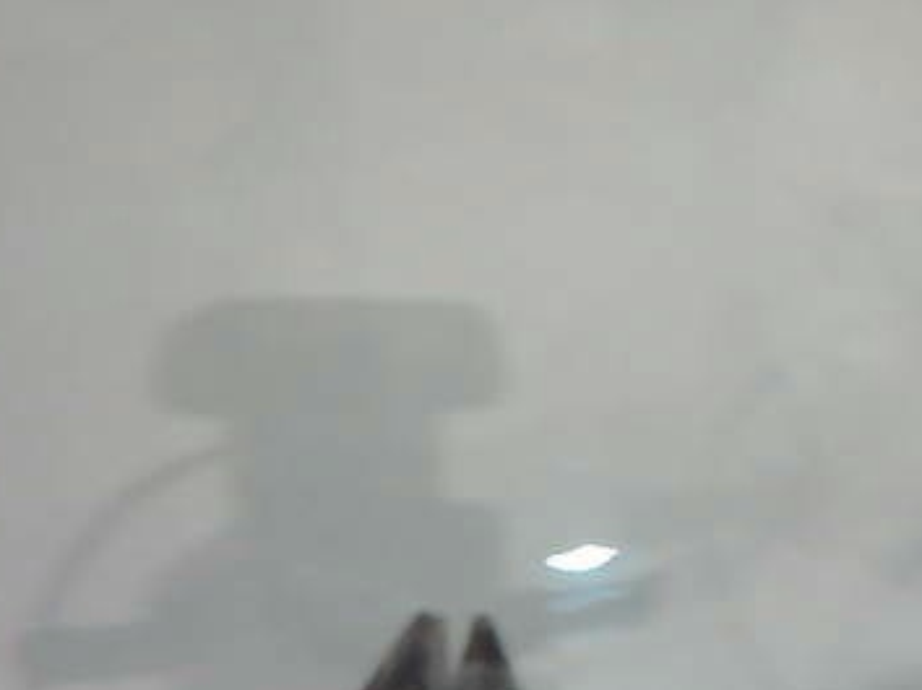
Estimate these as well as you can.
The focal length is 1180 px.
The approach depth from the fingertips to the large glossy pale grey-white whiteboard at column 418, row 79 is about 0.232 metres.
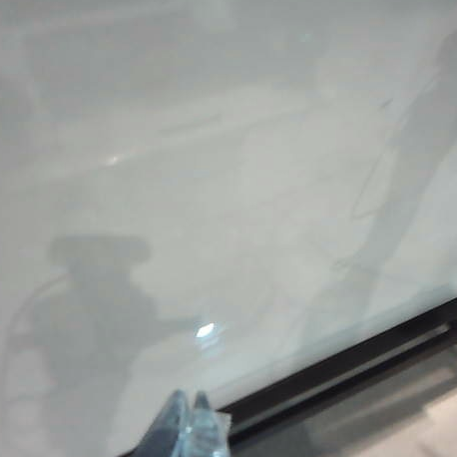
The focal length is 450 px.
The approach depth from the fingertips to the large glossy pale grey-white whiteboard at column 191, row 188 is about 0.349 metres.
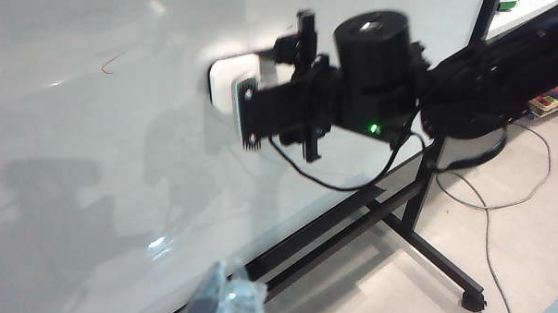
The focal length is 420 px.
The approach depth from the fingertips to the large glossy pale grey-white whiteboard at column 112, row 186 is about 0.325 metres.
